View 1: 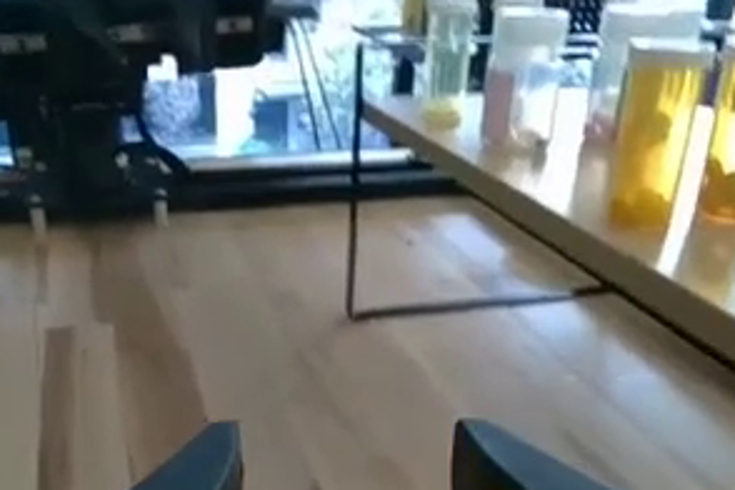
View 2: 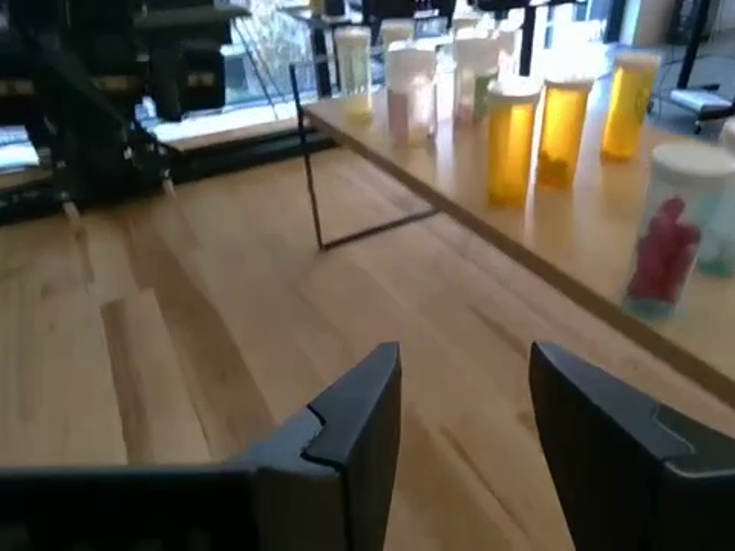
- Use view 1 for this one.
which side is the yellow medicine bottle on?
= right
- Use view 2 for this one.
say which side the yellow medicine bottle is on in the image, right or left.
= right
